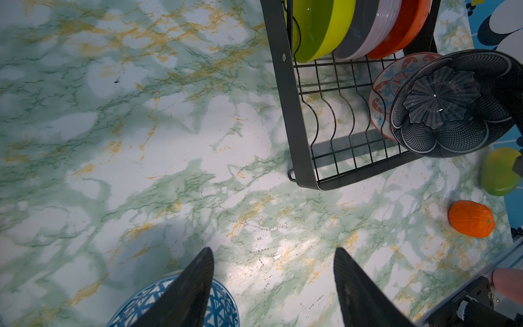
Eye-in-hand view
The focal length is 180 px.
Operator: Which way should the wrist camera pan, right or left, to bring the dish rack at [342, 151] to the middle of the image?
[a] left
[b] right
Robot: b
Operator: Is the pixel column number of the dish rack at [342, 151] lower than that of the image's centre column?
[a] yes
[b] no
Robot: b
